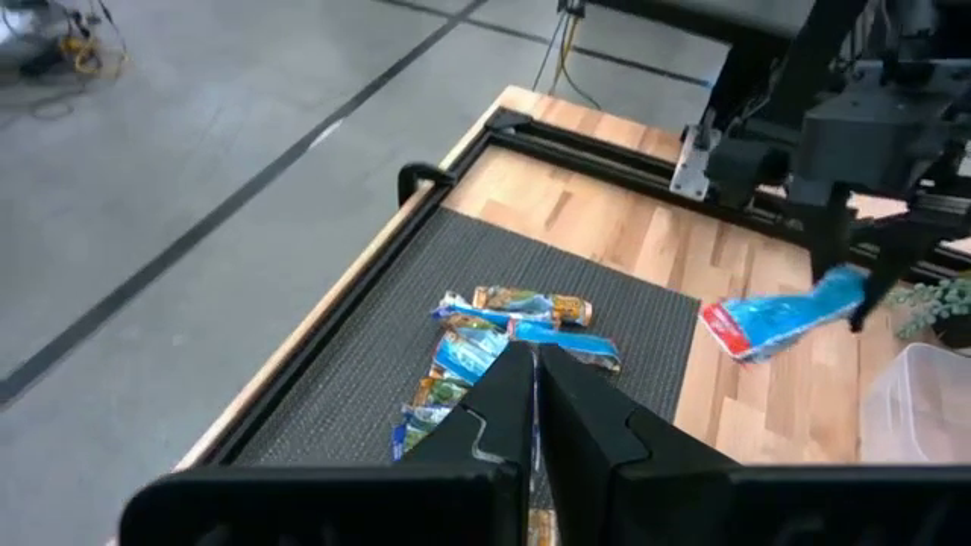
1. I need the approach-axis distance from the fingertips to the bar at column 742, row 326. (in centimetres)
12.6cm
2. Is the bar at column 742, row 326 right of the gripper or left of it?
right
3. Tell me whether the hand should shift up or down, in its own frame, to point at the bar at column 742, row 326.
down
